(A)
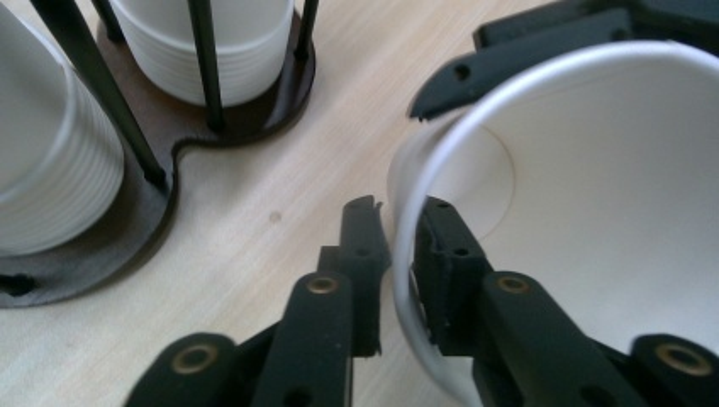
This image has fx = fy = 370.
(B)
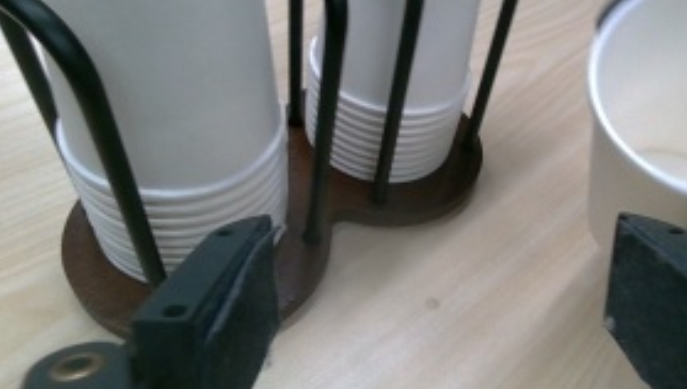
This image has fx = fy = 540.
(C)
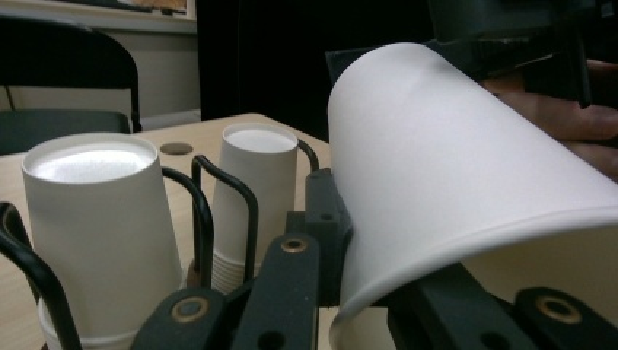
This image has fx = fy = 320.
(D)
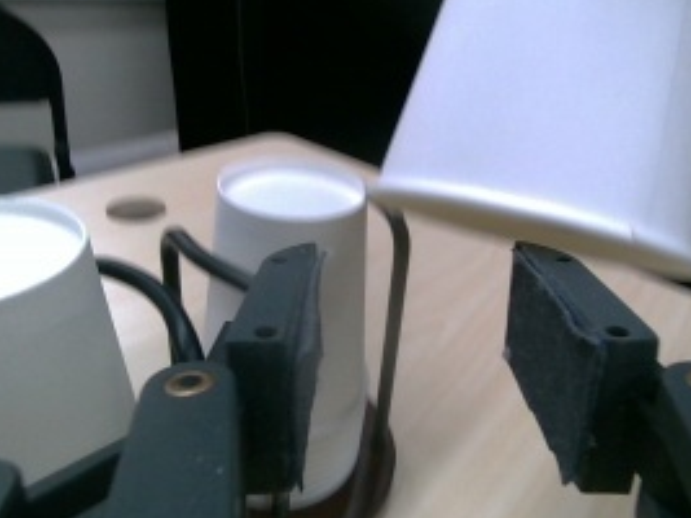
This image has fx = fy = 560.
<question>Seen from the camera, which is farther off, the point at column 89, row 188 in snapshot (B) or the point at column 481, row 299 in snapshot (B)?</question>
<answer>point at column 481, row 299 in snapshot (B)</answer>
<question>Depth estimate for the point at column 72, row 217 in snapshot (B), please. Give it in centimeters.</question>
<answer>23</answer>
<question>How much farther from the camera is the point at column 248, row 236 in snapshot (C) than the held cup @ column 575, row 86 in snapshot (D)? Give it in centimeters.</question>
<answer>9</answer>
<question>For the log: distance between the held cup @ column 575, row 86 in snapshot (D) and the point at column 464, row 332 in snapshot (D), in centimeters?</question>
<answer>27</answer>
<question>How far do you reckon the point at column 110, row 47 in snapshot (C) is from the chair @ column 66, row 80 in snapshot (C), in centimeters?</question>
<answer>14</answer>
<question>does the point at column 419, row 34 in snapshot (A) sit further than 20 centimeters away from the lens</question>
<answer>Yes</answer>
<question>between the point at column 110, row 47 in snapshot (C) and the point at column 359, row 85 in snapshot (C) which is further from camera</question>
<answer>point at column 110, row 47 in snapshot (C)</answer>
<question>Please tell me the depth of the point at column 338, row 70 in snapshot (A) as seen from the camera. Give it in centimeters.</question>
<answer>22</answer>
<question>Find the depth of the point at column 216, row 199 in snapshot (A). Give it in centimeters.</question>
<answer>18</answer>
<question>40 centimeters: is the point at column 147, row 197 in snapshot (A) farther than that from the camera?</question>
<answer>No</answer>
